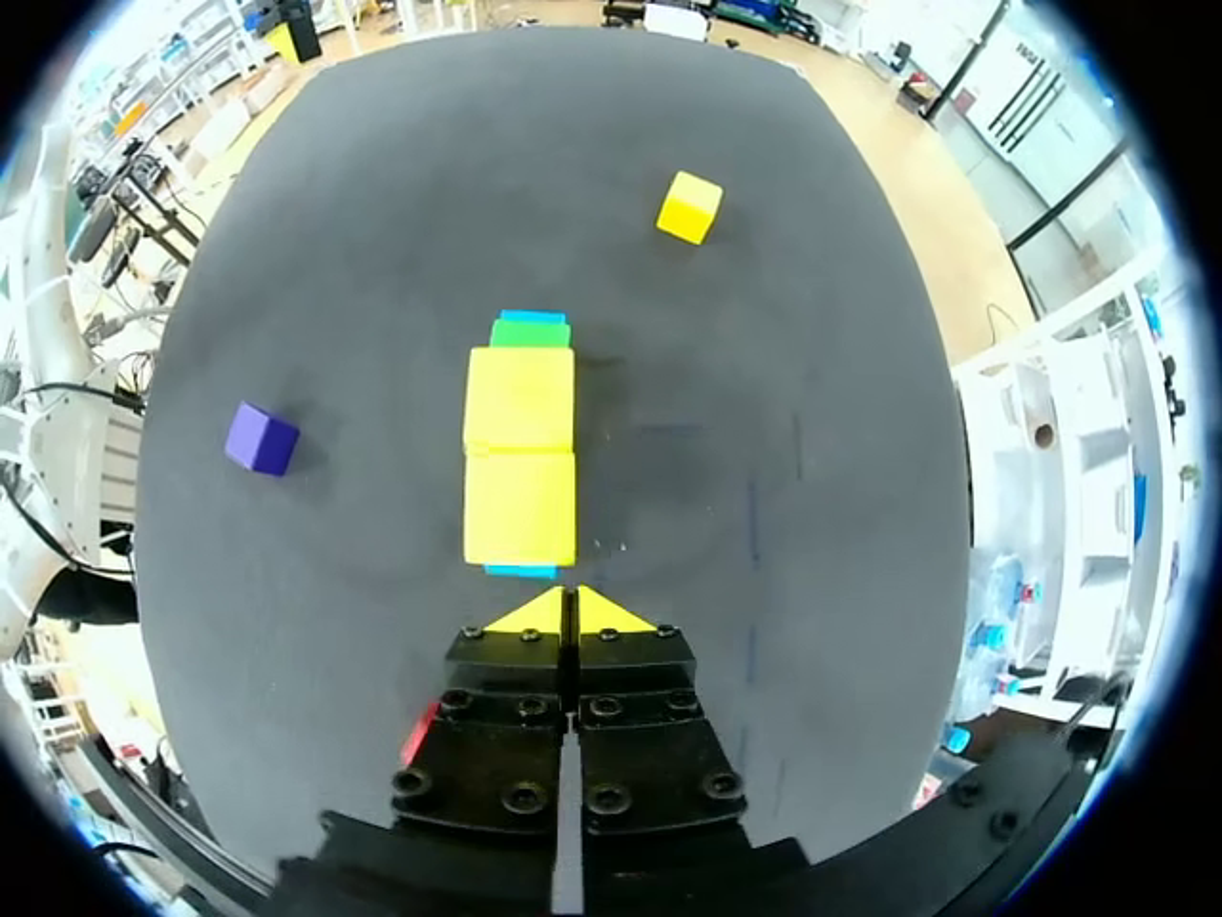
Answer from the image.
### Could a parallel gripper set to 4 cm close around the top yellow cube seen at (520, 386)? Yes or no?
Yes

